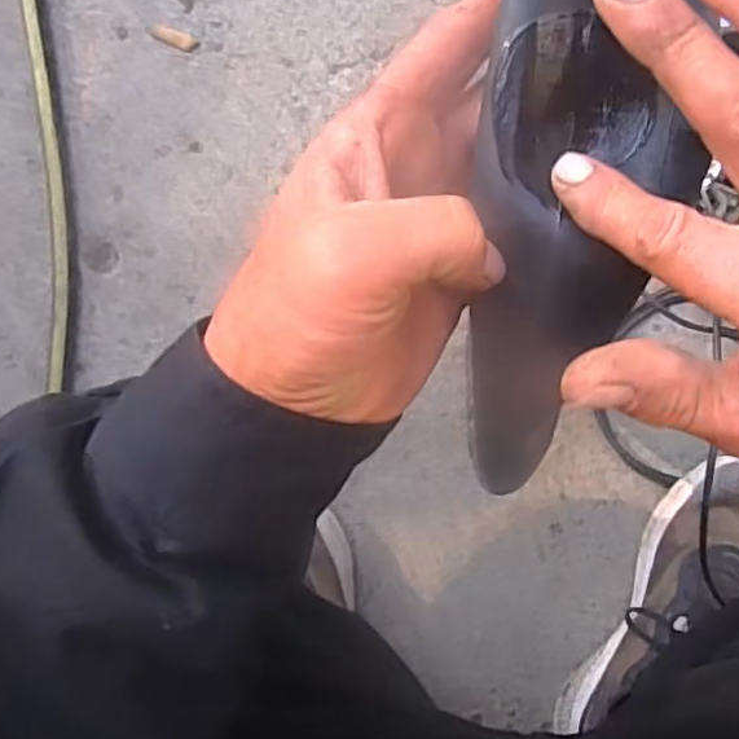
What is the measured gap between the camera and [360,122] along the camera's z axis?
230mm

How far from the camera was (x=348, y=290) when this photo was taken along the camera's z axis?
20.5 centimetres

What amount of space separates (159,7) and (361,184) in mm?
500

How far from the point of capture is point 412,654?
27.53 inches

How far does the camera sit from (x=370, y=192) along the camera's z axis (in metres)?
0.227

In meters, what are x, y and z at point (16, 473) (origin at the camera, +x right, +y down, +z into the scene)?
(-0.093, 0.024, 0.265)

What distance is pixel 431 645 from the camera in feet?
2.289

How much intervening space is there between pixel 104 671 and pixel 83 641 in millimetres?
12

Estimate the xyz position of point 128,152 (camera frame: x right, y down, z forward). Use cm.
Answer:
(-17.5, -17.7, 66.2)

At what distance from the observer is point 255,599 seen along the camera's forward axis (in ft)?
0.899

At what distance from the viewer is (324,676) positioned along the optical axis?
0.446 metres

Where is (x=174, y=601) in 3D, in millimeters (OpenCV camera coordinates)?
(-49, 60, 257)

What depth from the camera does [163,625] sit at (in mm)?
258

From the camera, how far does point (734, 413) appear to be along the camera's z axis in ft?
0.657
